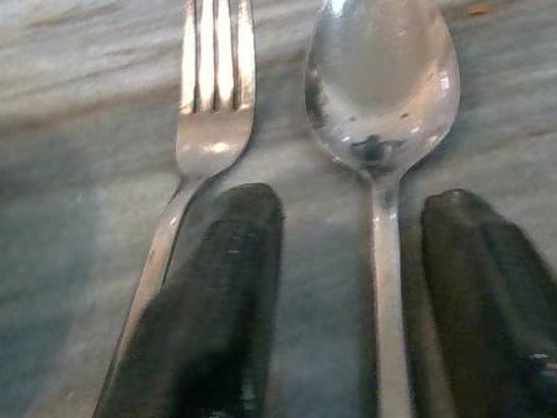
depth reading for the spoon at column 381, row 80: 12 centimeters
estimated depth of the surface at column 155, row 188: 13 centimeters
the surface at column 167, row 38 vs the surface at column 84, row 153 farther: The surface at column 167, row 38
